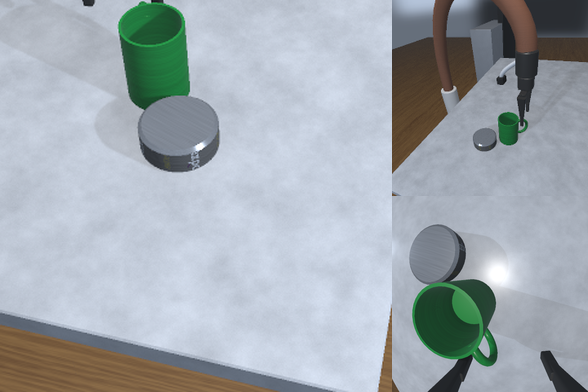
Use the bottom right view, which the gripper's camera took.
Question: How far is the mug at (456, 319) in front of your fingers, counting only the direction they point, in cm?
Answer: That'd be 5.6 cm.

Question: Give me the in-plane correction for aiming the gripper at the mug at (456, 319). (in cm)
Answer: Just 7.3 cm left and 2.4 cm up.

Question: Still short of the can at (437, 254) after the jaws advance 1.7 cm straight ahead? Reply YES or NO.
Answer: YES.

